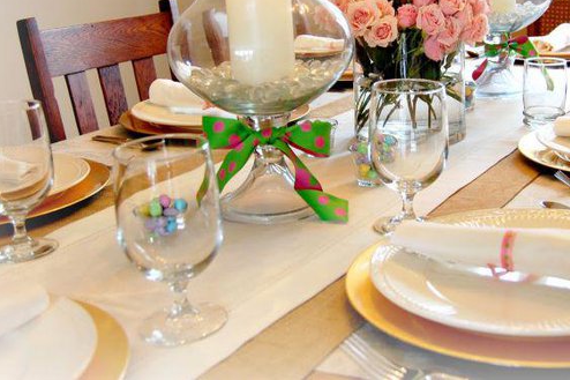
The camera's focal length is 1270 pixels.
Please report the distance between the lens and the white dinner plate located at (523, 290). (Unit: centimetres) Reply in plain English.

In this image, the depth of the white dinner plate located at (523, 290) is roughly 111.7 cm.

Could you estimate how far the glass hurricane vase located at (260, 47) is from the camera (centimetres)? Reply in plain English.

Measured from the camera, the glass hurricane vase located at (260, 47) is 139.5 cm away.

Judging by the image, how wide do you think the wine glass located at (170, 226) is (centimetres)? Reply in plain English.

In reality, the wine glass located at (170, 226) is 8.8 cm wide.

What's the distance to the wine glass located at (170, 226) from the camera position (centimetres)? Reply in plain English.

The wine glass located at (170, 226) sits 108.3 cm from the camera.

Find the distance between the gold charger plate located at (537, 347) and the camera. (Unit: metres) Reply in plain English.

From the lens, the gold charger plate located at (537, 347) is about 1.032 m away.

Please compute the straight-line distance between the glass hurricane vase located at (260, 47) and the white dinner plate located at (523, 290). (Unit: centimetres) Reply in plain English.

As the crow flies, the glass hurricane vase located at (260, 47) to the white dinner plate located at (523, 290) is 43.9 cm.

